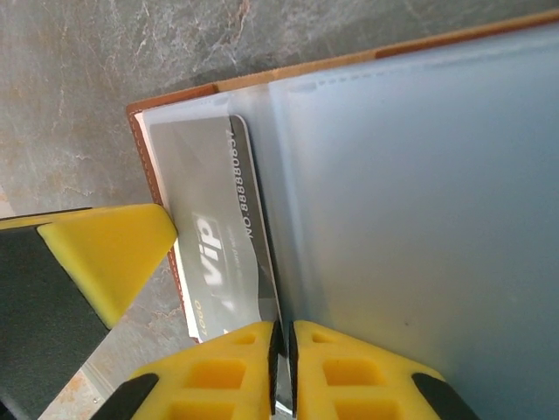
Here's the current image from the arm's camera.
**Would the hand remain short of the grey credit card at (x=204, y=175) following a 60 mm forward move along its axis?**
No

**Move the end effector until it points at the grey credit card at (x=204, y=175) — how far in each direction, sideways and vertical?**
You'd go 24 mm to the left and 36 mm up.

